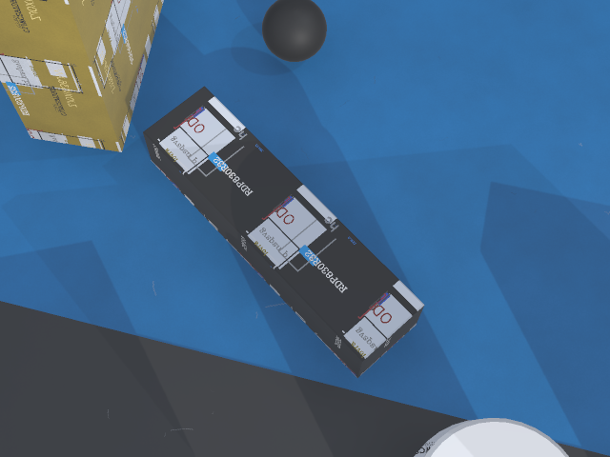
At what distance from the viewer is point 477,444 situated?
1.230ft

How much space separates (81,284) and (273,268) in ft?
0.376

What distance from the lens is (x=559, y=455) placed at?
374mm

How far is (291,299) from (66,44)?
0.176 meters

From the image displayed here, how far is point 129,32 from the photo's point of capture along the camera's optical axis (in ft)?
1.727

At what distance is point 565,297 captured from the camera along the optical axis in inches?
20.58

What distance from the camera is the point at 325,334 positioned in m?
0.493

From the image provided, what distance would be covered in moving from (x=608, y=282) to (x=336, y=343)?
0.538 feet

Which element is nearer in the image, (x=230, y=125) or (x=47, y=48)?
(x=47, y=48)

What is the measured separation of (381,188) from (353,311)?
98 millimetres

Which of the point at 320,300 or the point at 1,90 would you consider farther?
the point at 1,90

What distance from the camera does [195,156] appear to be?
0.512m

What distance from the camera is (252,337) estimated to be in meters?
0.511

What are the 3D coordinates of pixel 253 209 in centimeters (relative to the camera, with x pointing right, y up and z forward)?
(-2.8, 1.0, 50.0)

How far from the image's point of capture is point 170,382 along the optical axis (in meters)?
0.499

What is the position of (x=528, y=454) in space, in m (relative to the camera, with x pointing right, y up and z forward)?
(0.090, -0.091, 0.374)

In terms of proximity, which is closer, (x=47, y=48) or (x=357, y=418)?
(x=47, y=48)

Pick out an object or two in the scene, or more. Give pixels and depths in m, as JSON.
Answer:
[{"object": "box", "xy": [283, 230], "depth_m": 0.495}]
